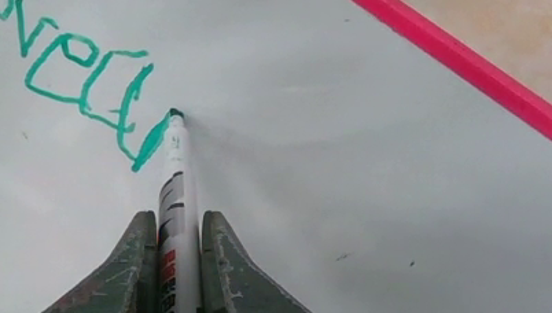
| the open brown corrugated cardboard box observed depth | No open brown corrugated cardboard box in this image |
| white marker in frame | True |
